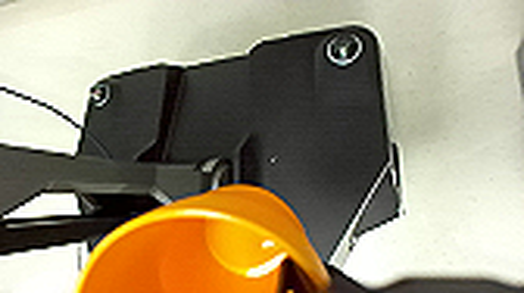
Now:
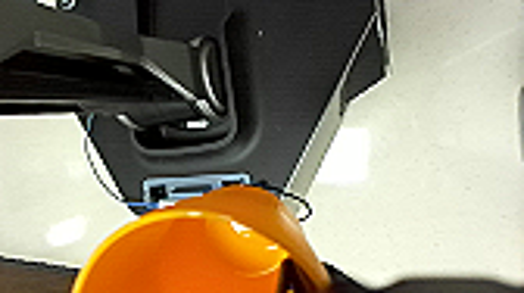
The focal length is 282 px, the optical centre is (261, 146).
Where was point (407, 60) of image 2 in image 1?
[420, 188]
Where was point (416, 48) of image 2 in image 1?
[430, 177]
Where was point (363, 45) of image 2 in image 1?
[378, 187]
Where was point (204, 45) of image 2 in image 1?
[217, 169]
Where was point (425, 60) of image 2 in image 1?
[440, 191]
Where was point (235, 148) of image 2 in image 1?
hidden
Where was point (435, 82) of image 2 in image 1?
[451, 215]
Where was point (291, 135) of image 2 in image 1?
hidden
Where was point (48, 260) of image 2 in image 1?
out of view
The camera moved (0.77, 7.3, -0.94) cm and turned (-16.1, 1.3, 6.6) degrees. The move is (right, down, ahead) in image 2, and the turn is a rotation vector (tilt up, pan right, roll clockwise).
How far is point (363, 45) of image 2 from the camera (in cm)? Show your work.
Same point in image 1: (378, 187)
Lens distortion: small
With the camera's turn undone = (378, 187) rotated by (16.1, -1.3, -6.6) degrees = (370, 94)
Disparity in y = 94 - 45 = 49 px
Pixels from centre = 94 - 146 = -52 px
Depth = (focal length * move down - pixels from centre * move ahead) / disparity = (282 * 7.3 - (-52) * (-0.94)) / 49 = (2058.6 - 48.88) / 49 = 2009.72 / 49 = 41.0 cm
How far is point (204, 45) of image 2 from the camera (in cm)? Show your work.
Same point in image 1: (217, 169)
Lens distortion: small
With the camera's turn undone = (217, 169) rotated by (16.1, -1.3, -6.6) degrees = (208, 95)
Disparity in y = 95 - 45 = 50 px
Pixels from centre = 95 - 146 = -51 px
Depth = (focal length * move down - pixels from centre * move ahead) / disparity = (282 * 7.3 - (-51) * (-0.94)) / 50 = (2058.6 - 47.94) / 50 = 2010.66 / 50 = 40.2 cm
